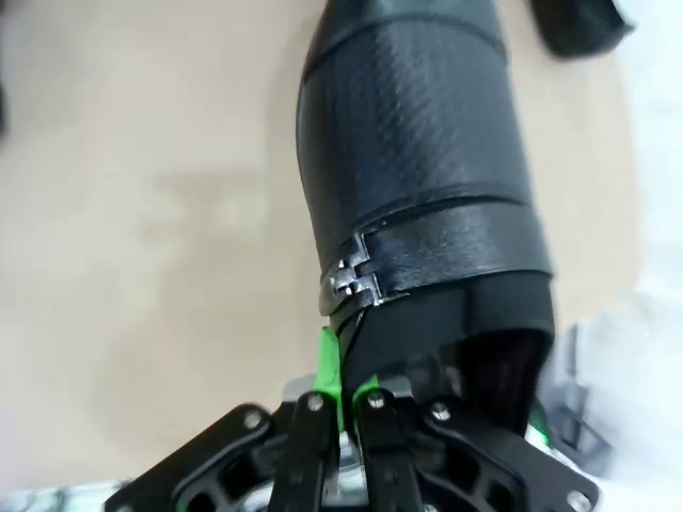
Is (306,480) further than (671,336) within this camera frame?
No

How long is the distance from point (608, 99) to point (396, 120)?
0.426 m

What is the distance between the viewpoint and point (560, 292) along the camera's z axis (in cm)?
37.5

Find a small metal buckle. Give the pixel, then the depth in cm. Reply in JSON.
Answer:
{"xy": [352, 278], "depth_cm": 11.4}

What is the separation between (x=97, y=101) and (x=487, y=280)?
27.6 centimetres

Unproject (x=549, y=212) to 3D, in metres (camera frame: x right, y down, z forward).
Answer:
(0.209, -0.055, 0.350)

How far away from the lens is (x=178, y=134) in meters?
0.245

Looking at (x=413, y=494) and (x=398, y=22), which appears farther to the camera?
(x=398, y=22)

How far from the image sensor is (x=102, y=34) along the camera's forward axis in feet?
0.693

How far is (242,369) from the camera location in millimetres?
287

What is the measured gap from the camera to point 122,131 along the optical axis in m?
0.232

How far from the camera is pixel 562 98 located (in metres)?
0.336

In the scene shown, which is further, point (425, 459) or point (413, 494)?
point (425, 459)

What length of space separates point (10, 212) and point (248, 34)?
22.6cm

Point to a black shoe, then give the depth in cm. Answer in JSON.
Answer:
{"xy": [416, 160], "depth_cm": 10.9}

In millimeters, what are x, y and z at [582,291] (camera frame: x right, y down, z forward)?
(277, 28, 386)

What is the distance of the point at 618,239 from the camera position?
0.395 meters

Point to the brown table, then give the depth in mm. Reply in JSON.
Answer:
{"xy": [140, 212], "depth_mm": 246}

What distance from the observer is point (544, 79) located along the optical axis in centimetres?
32.5

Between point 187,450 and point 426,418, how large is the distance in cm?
6.1
